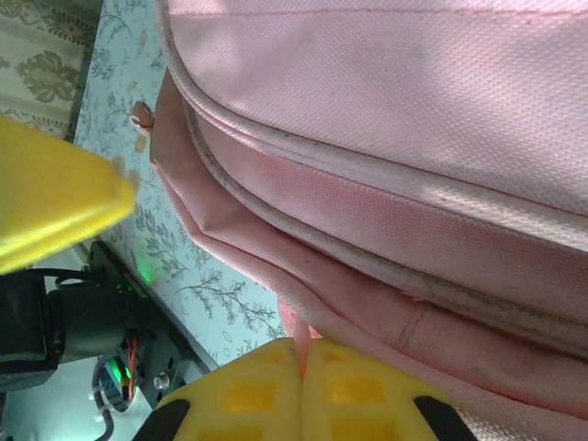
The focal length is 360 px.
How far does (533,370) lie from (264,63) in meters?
0.098

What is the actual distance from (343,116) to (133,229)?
0.323 meters

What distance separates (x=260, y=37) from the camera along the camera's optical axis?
0.096 m

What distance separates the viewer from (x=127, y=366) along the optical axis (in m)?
0.340

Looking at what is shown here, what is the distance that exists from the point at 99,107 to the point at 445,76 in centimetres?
45.2

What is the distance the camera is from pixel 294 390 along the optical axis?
0.066 meters

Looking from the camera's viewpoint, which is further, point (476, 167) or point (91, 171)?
point (91, 171)

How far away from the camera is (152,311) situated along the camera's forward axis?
31.5cm

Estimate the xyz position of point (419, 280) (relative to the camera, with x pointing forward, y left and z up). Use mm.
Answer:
(91, -31, -15)

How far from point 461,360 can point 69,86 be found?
59.9 cm

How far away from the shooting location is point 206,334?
27.5 centimetres

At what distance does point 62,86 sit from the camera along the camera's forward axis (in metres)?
0.500

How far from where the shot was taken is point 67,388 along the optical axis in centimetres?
44.4

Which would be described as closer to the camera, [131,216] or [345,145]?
[345,145]

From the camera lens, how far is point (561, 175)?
60mm

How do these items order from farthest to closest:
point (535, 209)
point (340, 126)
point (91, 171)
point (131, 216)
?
point (131, 216), point (91, 171), point (340, 126), point (535, 209)

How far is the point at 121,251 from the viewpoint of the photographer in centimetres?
37.0

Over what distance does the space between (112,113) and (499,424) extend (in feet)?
1.443

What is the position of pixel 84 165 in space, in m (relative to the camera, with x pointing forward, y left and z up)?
(0.105, 0.063, 0.016)

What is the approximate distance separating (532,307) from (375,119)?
54 millimetres

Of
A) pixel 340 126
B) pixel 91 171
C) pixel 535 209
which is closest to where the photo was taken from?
pixel 535 209

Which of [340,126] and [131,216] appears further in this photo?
[131,216]

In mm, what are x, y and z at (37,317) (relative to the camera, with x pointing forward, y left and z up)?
(262, 192, -72)
